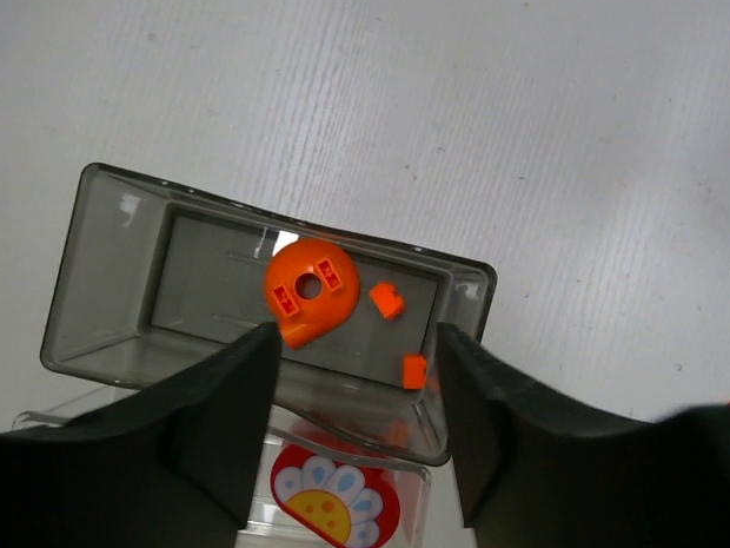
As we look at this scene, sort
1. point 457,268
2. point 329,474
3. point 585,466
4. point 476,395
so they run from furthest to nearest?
point 329,474, point 457,268, point 476,395, point 585,466

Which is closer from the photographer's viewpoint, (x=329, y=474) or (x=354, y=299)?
(x=329, y=474)

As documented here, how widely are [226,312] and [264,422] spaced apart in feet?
0.374

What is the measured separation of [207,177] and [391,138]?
95 mm

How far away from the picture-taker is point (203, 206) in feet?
0.762

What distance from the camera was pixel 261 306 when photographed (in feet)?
0.770

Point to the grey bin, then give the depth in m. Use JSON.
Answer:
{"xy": [111, 264], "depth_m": 0.194}

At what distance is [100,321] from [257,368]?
10.5 centimetres

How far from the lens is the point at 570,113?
0.767 feet

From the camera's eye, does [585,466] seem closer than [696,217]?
Yes

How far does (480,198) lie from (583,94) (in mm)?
75

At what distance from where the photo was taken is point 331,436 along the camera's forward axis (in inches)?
7.58

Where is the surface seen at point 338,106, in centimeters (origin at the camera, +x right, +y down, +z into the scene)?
(-1.3, -8.4, 23.4)

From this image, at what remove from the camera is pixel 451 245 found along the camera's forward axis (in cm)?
23.5

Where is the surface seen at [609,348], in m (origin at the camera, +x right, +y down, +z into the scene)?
(0.128, 0.039, 0.237)

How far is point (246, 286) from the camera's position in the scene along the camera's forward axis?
23.4cm

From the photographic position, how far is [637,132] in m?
0.234

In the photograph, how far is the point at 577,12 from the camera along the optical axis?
0.233m
